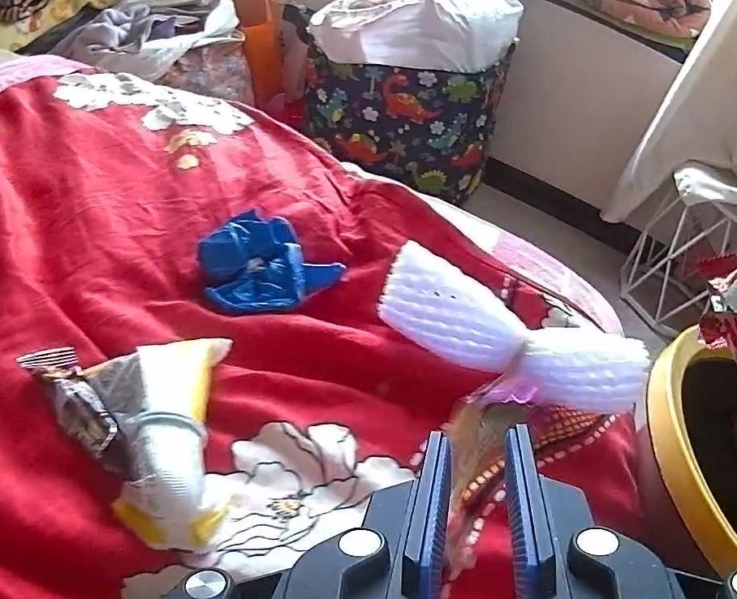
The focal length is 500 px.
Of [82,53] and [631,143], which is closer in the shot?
[82,53]

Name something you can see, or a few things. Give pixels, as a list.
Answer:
- white foam net (472, 317)

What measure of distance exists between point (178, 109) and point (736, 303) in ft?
1.501

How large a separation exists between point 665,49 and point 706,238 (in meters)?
0.554

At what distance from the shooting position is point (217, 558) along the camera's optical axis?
6.04 inches

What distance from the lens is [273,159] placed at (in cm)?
37.1

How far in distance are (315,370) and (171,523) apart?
4.62 inches

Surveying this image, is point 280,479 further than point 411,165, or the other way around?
point 411,165

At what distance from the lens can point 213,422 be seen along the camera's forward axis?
0.218 m

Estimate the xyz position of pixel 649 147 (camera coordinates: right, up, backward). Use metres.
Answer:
(0.701, 0.408, -1.096)

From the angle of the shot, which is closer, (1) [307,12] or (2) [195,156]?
(2) [195,156]

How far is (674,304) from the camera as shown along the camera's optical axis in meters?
1.241

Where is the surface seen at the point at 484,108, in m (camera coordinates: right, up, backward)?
(0.269, 0.477, -1.153)

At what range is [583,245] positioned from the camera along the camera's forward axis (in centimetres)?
142.6

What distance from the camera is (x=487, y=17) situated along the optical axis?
101.6 centimetres

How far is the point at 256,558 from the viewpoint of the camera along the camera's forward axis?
158mm

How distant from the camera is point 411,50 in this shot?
1.008 metres

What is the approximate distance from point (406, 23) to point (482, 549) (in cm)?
106.6
